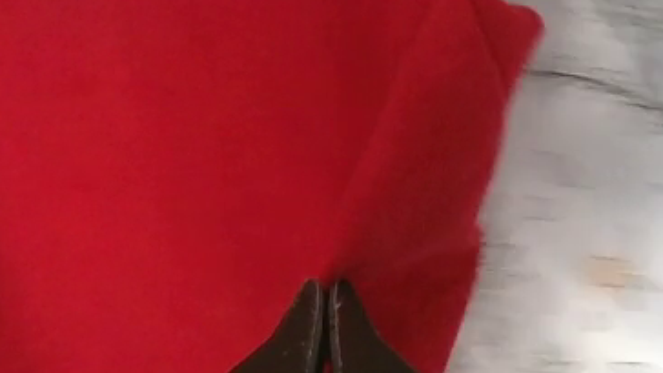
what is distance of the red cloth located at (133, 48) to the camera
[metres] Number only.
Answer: 0.208
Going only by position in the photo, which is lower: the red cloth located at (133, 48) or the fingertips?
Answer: the fingertips
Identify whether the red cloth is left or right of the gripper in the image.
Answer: left
